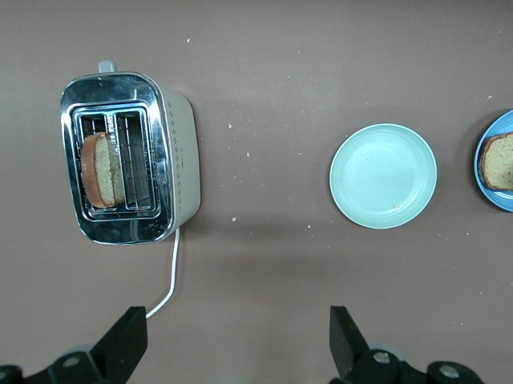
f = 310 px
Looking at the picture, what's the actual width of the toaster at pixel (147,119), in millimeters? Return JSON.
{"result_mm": 209}
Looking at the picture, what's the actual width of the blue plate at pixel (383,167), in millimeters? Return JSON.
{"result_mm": 198}
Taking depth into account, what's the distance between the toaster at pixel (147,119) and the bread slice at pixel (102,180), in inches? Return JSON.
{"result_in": 4.0}
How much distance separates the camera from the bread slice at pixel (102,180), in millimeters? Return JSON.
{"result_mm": 414}
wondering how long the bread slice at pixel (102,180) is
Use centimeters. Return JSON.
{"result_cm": 9.9}
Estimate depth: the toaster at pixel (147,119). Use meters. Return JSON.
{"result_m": 0.429}
